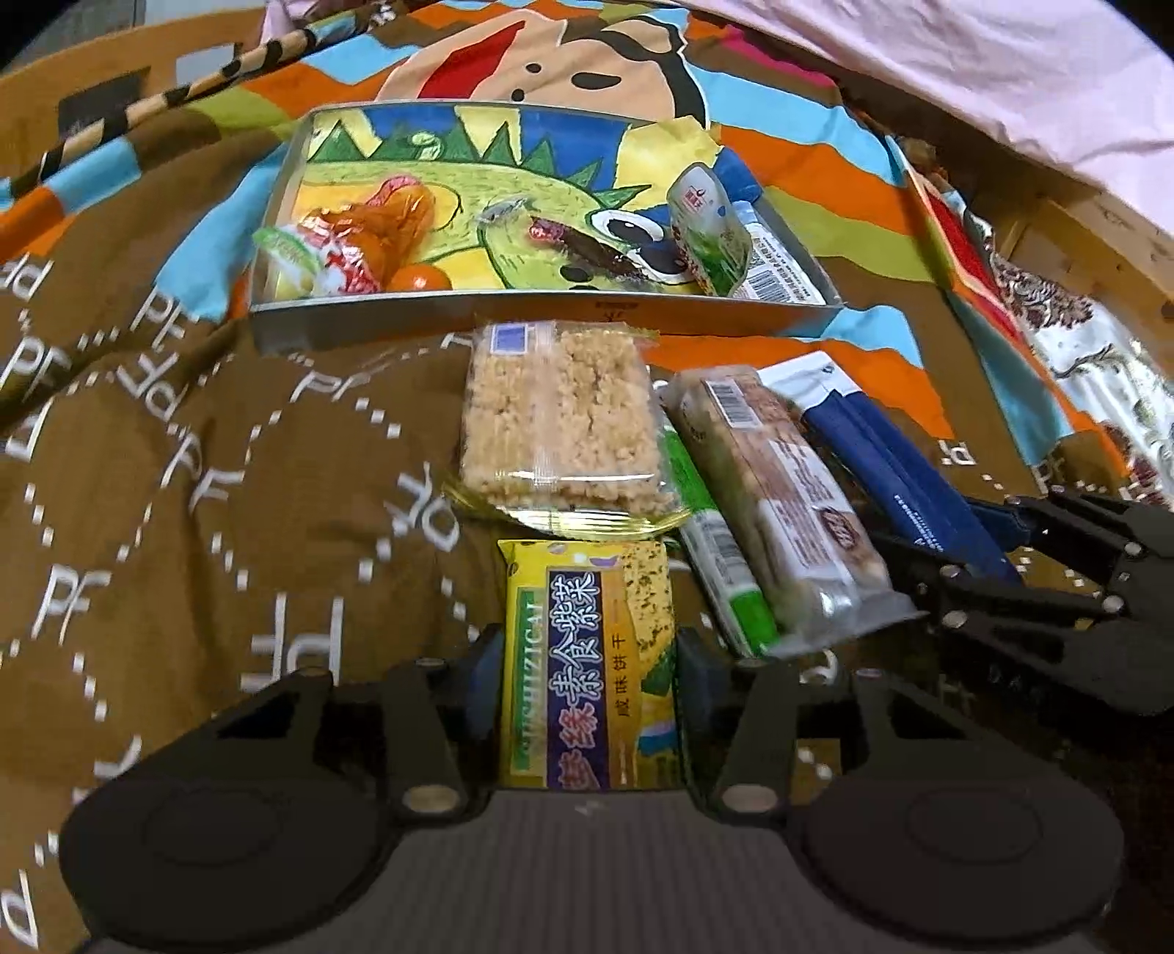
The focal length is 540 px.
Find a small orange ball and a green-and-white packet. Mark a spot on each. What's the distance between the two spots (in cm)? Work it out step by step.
Small orange ball: at (413, 276), depth ≈ 23.5 cm
Green-and-white packet: at (739, 604), depth ≈ 17.0 cm
Offset across the image ≈ 19.5 cm
Depth offset = 23.5 - 17.0 = 6.5 cm
Straight-line distance = √(offset across the image² + depth offset²) = √(19.5² + 6.5²) = 20.6 cm
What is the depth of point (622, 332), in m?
0.233
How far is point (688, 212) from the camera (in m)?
0.305
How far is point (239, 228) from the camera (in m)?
0.229
